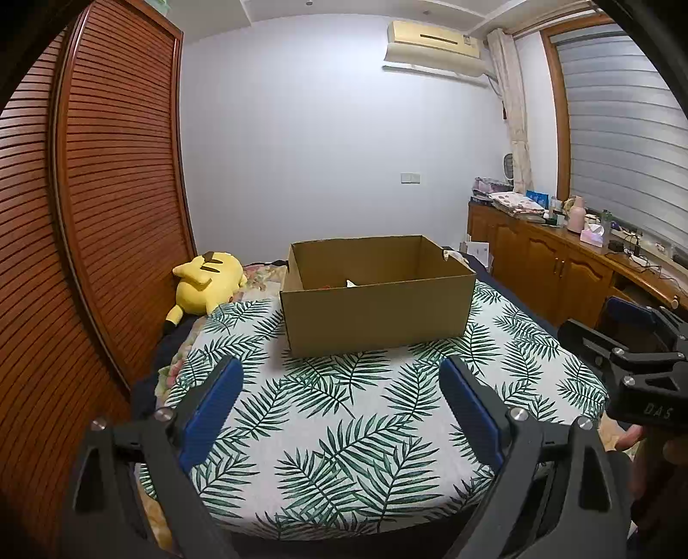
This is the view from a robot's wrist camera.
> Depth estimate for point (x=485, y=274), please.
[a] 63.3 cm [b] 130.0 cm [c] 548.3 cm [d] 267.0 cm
b
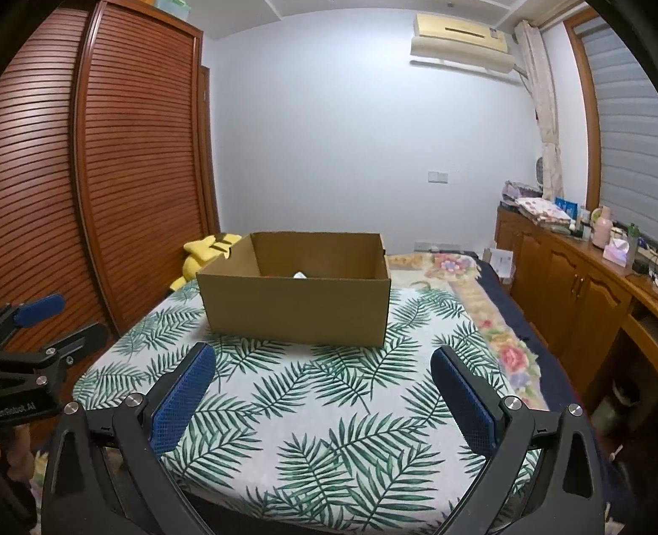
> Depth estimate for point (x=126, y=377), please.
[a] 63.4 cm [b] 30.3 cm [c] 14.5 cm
b
